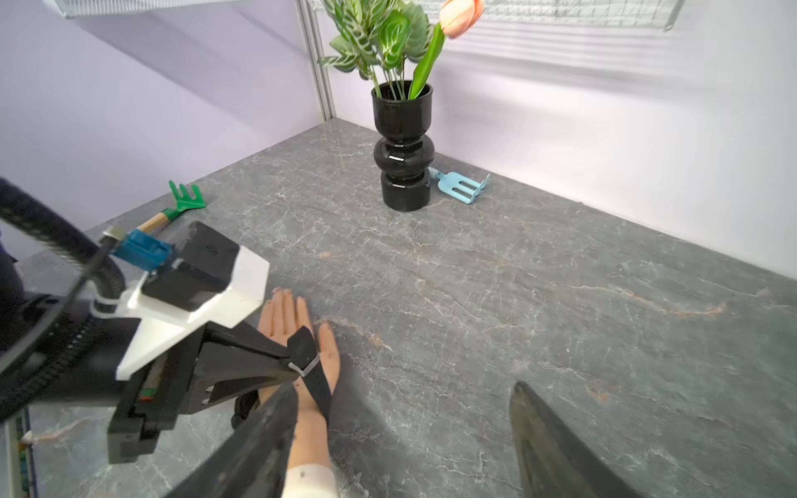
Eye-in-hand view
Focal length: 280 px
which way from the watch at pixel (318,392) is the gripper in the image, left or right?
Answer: right
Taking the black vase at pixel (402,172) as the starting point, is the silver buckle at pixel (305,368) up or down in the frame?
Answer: down
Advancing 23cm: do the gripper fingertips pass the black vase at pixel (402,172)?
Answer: No
